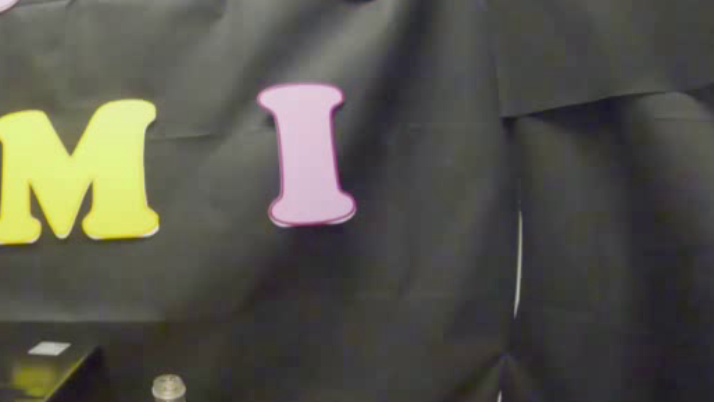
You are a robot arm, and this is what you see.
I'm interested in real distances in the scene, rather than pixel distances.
line length point column 536, row 109 to point column 453, row 2 ... 36.6 centimeters
point-to-point distance point column 227, row 271–point column 492, row 31 ... 86.8 centimeters
camera depth of point column 70, row 298 ... 69.4 centimeters
point column 492, row 31 to point column 171, row 0 depth separation ... 16.6 centimeters
